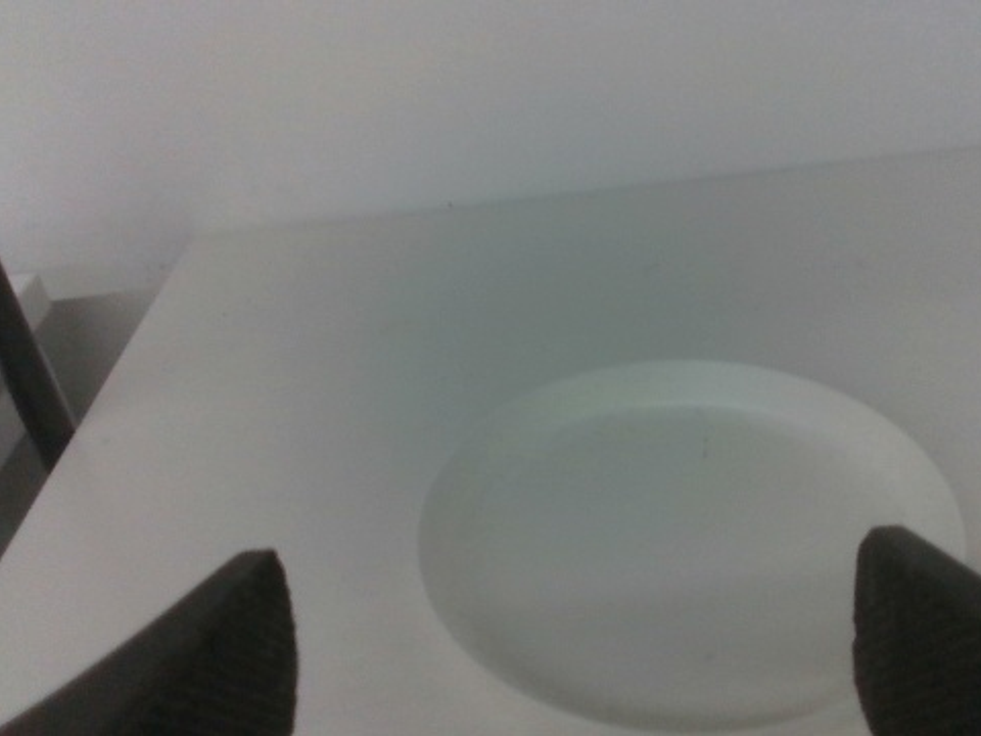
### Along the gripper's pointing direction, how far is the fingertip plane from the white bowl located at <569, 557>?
Roughly 19.0 centimetres ahead of the tips.

